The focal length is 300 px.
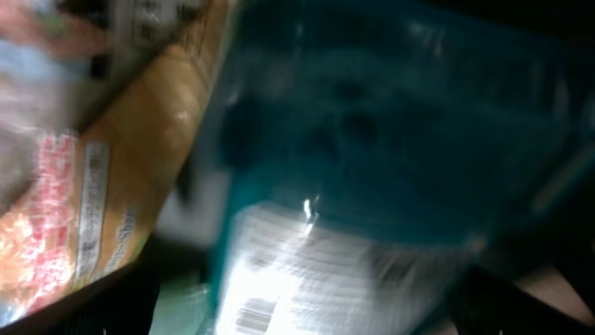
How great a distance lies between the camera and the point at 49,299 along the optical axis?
88 millimetres

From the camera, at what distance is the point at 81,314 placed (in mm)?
65

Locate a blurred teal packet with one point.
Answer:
(390, 121)

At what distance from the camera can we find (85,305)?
6.6 centimetres

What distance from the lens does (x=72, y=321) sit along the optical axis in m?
0.062

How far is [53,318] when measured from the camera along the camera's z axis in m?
0.059

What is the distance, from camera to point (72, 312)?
0.062 metres
